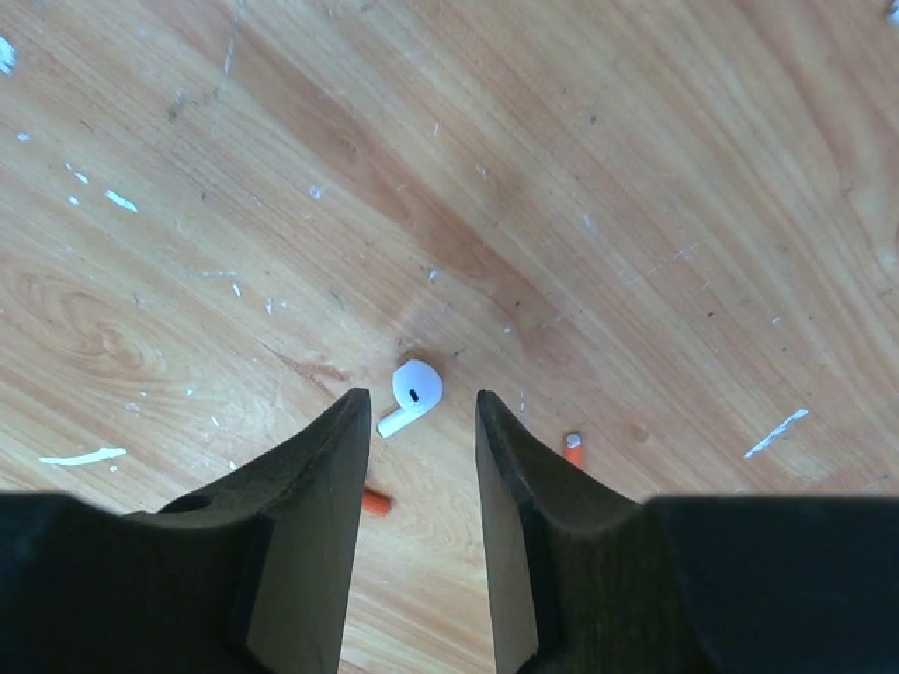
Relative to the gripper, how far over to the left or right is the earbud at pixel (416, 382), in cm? left: 0.3 centimetres
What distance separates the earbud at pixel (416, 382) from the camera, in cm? 17.6 centimetres
